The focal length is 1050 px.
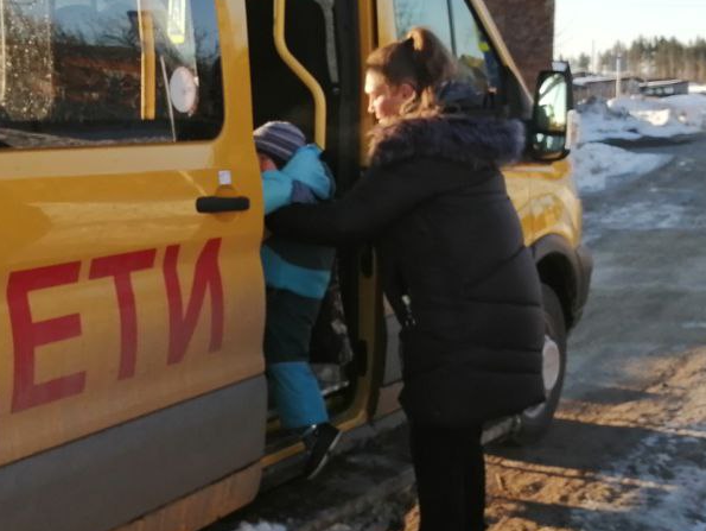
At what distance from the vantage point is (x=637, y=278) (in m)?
9.73

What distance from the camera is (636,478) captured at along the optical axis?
5.04 meters

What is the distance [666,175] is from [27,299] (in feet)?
56.7

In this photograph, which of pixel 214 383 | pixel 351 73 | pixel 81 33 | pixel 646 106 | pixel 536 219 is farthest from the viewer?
pixel 646 106

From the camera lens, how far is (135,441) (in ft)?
9.31

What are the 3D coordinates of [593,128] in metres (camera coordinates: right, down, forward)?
(6.02, -3.47, 27.14)

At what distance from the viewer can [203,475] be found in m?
3.14

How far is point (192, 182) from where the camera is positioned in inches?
117

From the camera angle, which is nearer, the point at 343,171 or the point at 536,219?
the point at 343,171

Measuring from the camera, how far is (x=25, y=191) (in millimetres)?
2398

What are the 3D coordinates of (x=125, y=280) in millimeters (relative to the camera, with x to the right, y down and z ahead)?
(-602, 41, 2735)

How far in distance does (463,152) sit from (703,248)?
8444mm

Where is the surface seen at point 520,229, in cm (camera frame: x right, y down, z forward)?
(58, -13, 378)

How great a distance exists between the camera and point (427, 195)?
11.4 ft

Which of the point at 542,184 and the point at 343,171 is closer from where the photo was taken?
the point at 343,171

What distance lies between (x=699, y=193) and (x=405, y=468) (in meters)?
13.0

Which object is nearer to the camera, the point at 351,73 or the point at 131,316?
the point at 131,316

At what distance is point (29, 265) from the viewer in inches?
95.3

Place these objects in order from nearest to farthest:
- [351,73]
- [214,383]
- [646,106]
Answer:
[214,383] → [351,73] → [646,106]

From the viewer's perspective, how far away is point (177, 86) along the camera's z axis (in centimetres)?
298

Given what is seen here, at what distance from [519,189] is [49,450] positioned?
2.89 m

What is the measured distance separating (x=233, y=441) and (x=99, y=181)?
101 cm

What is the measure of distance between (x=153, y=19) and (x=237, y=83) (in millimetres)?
378
